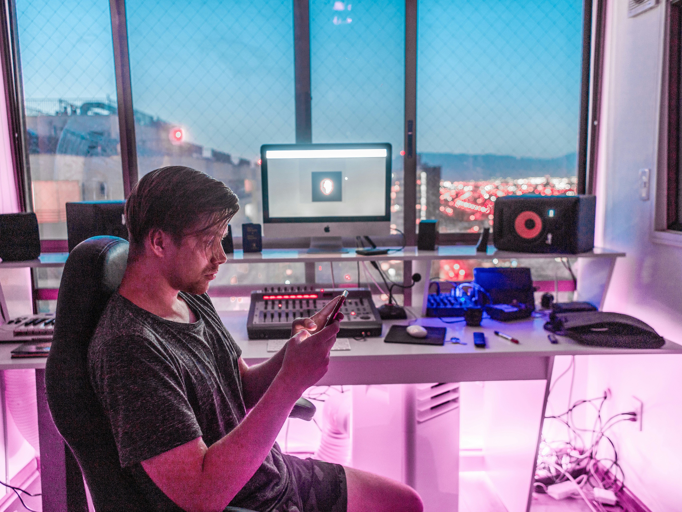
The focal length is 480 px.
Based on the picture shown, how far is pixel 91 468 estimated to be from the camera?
814mm

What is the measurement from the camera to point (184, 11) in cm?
229

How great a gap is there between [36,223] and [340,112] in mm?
1452

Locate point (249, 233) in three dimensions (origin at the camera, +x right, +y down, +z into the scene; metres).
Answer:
(-0.39, -0.09, 2.03)

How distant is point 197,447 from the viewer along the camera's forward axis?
0.78 m

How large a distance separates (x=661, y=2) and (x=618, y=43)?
316 mm

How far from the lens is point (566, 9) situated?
94.4 inches

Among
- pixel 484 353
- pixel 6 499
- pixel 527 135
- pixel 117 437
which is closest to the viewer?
pixel 117 437

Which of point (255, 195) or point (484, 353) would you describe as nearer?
point (484, 353)

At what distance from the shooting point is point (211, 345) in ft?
3.46

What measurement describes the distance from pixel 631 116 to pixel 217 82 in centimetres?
187

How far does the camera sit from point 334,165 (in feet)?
6.69

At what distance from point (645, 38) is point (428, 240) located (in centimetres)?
117

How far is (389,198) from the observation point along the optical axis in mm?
2071

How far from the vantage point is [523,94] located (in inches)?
95.1

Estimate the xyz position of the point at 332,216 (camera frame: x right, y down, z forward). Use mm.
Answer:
(-36, -168, 2063)

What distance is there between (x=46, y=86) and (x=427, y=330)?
214 centimetres

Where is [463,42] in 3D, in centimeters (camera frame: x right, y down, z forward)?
(60, -105, 238)

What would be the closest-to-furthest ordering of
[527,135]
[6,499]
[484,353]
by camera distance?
1. [484,353]
2. [6,499]
3. [527,135]

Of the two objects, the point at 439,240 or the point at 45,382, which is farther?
the point at 439,240

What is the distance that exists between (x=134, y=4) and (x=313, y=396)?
209cm

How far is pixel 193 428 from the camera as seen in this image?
0.78 m

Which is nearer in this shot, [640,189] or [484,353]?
[484,353]
